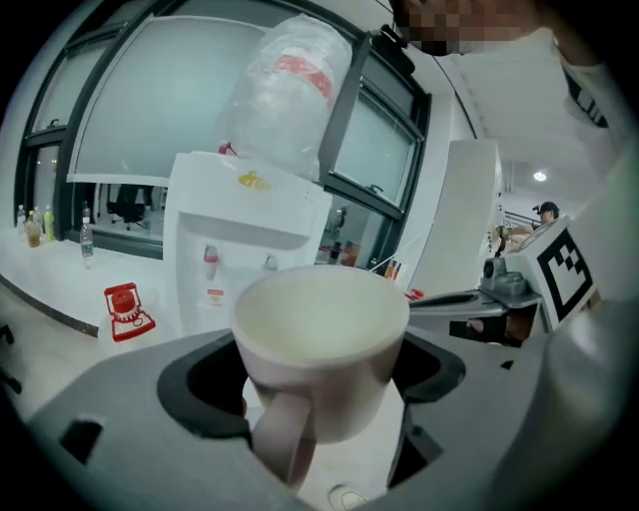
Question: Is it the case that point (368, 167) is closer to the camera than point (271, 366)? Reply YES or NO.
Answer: NO

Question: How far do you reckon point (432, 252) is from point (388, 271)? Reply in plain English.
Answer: Somewhere around 390 mm.

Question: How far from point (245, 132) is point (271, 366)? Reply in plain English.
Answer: approx 370 mm

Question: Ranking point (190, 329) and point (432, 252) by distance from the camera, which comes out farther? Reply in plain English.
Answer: That's point (432, 252).

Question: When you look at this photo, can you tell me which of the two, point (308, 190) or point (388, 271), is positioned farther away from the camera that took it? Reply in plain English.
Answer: Point (388, 271) is deeper.

